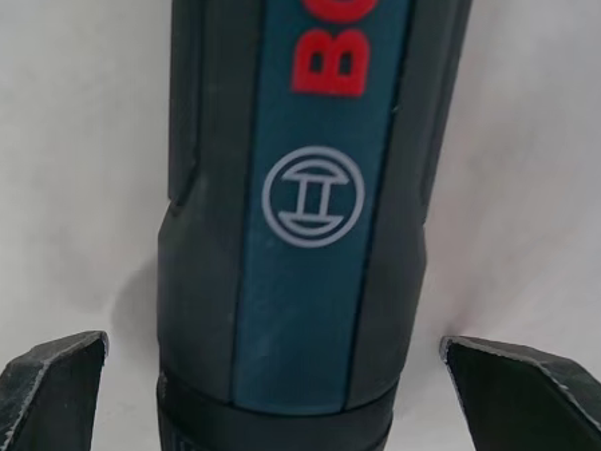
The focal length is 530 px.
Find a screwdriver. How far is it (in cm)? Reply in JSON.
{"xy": [313, 78], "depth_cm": 6.0}
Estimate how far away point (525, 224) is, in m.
0.089
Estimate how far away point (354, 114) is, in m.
0.062
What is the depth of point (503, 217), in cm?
8.9
